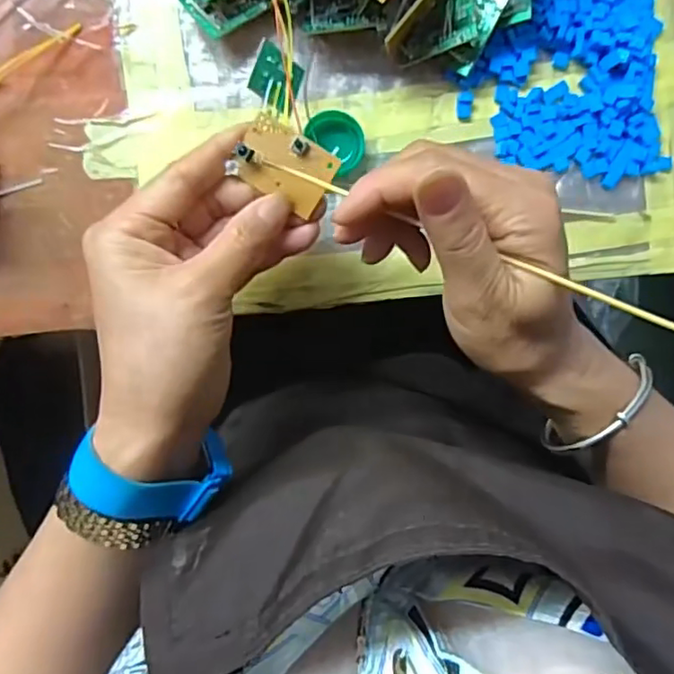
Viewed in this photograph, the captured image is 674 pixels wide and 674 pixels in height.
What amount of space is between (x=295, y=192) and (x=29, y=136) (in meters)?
0.162

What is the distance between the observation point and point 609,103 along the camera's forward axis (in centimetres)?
32.5

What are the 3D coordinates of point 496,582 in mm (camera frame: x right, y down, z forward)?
(53, 81, 199)

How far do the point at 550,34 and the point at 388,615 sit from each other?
0.995 ft

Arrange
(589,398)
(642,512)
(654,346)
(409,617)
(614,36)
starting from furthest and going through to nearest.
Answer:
(654,346), (614,36), (589,398), (642,512), (409,617)

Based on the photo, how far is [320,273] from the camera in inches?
12.69

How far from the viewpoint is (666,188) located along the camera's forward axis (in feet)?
1.113

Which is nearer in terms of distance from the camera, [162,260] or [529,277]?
[529,277]

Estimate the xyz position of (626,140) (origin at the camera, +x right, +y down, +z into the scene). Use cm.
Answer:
(16.4, -11.1, 33.1)

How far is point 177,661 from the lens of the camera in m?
0.180

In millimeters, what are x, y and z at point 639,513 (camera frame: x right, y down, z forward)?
(117, 68, 229)

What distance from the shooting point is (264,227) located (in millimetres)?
255

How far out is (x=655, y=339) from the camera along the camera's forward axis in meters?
1.094

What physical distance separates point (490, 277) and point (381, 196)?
1.94 inches

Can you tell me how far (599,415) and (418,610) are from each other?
0.121m

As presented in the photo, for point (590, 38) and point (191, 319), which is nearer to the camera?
point (191, 319)

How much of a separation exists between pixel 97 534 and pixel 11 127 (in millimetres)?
218

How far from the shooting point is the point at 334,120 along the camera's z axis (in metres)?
0.317

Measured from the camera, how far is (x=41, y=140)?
32.6 cm

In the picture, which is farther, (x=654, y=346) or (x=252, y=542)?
(x=654, y=346)

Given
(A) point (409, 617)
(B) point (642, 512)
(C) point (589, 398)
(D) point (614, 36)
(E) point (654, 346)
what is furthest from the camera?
(E) point (654, 346)

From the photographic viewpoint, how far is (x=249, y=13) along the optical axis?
31.1 centimetres

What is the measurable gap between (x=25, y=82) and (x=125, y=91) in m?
0.052
